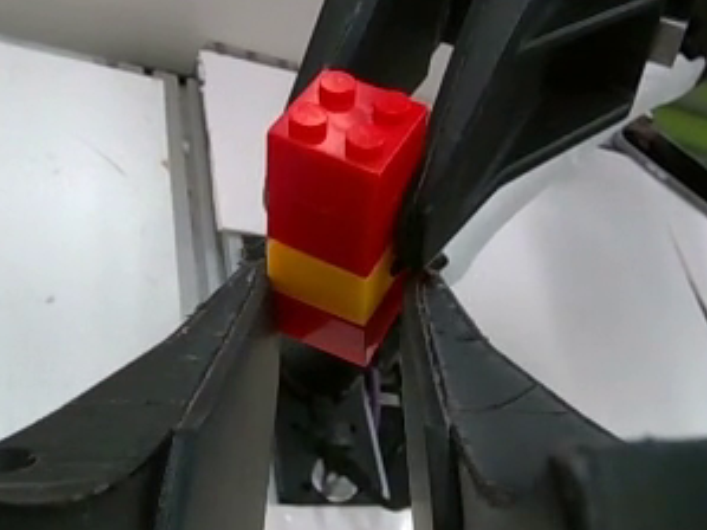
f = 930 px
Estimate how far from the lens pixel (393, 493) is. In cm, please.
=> 60.2
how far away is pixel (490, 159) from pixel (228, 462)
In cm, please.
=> 6.9
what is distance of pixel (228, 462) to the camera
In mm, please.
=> 103
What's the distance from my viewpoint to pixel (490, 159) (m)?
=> 0.149
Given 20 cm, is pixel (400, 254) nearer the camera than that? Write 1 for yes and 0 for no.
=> 1
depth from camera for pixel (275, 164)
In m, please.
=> 0.119
